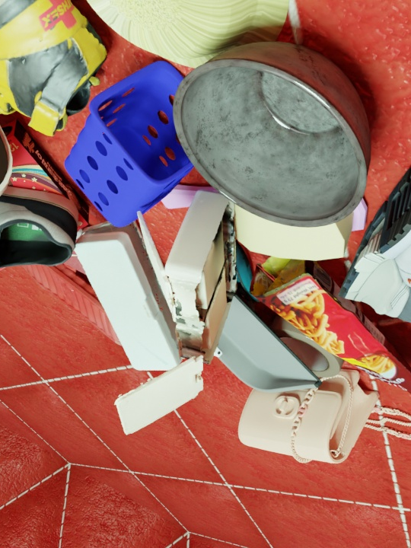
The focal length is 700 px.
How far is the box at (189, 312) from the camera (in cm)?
58.3
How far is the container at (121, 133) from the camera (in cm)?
58.5
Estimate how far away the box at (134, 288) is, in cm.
82.4
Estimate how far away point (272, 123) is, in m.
0.458
